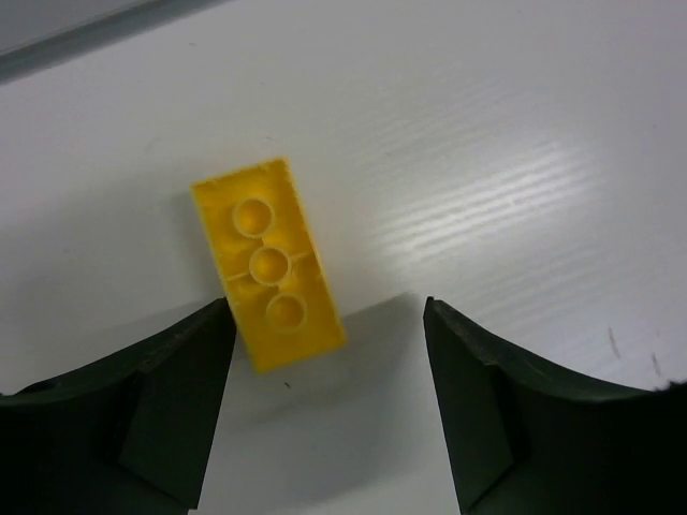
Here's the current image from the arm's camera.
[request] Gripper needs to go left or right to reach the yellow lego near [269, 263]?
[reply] left
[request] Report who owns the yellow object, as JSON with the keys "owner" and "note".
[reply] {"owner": null, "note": "The photo can't show who owns it."}
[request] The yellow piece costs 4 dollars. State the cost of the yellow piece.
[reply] 4 dollars
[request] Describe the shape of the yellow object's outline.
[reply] Rectangular
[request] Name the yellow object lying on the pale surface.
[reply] A lego brick
